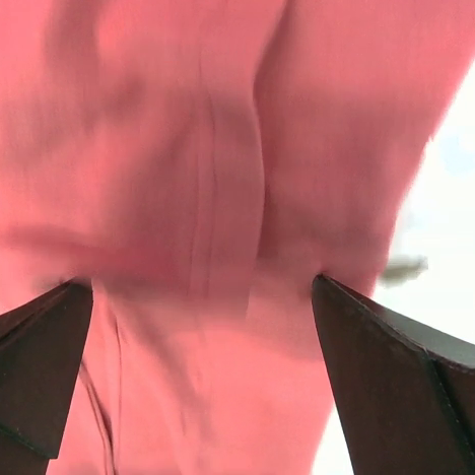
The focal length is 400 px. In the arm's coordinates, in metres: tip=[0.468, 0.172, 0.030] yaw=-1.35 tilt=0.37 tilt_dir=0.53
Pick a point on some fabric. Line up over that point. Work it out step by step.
Fabric: pixel (193, 150)
Where the gripper would land: (201, 285)
Error right in the image ≈ -0.002 m
Error up in the image ≈ 0.053 m
Image right, in the arm's axes = (cos(yaw), sin(yaw)) = (cos(-1.35), sin(-1.35)) = (0.219, -0.976)
Image up, in the arm's axes = (-sin(yaw), cos(yaw)) = (0.976, 0.219)
Move = error right * image right + error up * image up = -0.002 * (0.219, -0.976) + 0.053 * (0.976, 0.219) = (0.051, 0.014) m
Target = tip + move = (0.468, 0.172) + (0.051, 0.014) = (0.519, 0.186) m
Distance to move = sqrt(0.051^2 + 0.014^2) = 0.053 m
Lined up before the move (within 0.02 m)? 0.053 >= 0.02, so no
